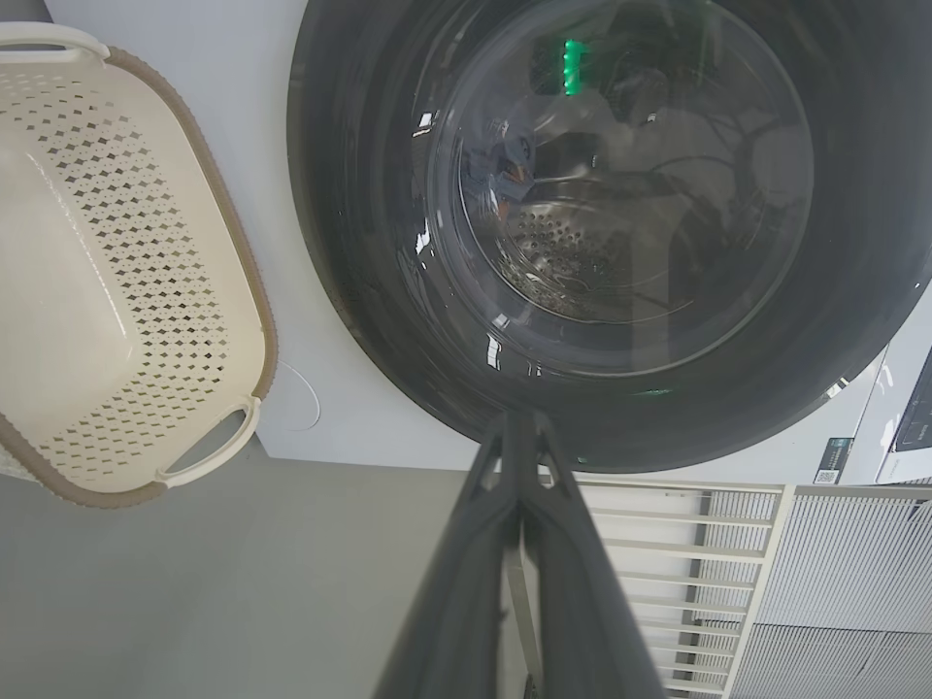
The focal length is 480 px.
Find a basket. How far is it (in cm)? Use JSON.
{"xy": [76, 195], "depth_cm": 38.1}
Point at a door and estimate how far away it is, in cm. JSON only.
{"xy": [349, 244], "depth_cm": 36.7}
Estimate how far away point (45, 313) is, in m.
0.37
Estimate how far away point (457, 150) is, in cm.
37.1
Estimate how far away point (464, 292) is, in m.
0.41
